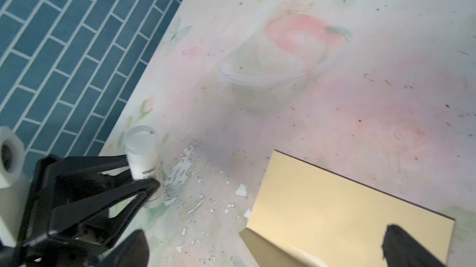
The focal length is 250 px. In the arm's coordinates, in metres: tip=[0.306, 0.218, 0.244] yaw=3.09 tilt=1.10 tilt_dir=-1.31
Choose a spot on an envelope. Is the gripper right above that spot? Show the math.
Envelope: at (320, 219)
Going straight down, the gripper lands at: (373, 251)
Offset right in the image ≈ -0.054 m
Offset up in the image ≈ 0.033 m
Image right, in the arm's axes = (cos(yaw), sin(yaw)) = (cos(3.09), sin(3.09)) = (-0.999, 0.052)
Image up, in the arm's axes = (-sin(yaw), cos(yaw)) = (-0.052, -0.999)
Move = offset right · image right + offset up · image up = -0.054 · (-0.999, 0.052) + 0.033 · (-0.052, -0.999) = (0.052, -0.036) m
Target = tip + move = (0.306, 0.218) + (0.052, -0.036) = (0.358, 0.182) m
Distance to move = √(0.052² + (-0.036)²) = 0.063 m
Lined up (within 0.02 m)? 0.063 ≥ 0.02, so no
